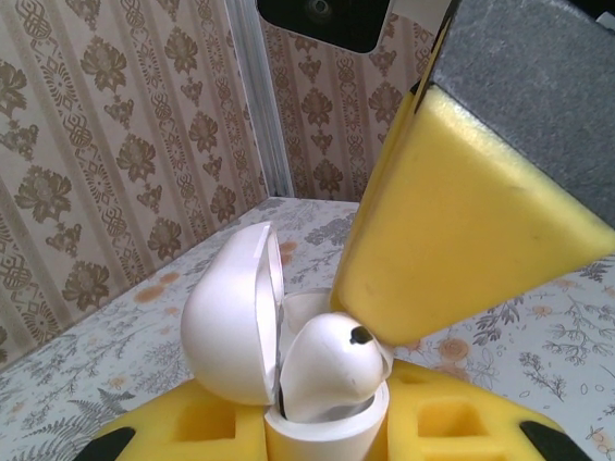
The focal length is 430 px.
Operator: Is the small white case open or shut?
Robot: The small white case is open.
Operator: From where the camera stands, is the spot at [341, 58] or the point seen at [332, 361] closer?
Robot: Of the point seen at [332, 361] and the spot at [341, 58], the one nearer the lens is the point seen at [332, 361].
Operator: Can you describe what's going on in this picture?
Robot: Yellow gripper parts surround a small glossy white case, with a rounded white piece bearing a black mark sitting in it. The surface below has a pale floral pattern with leaves and orange flowers. Behind it are walls covered in beige wallpaper with brown ornamental motifs, and part of a dark device shows at the top.
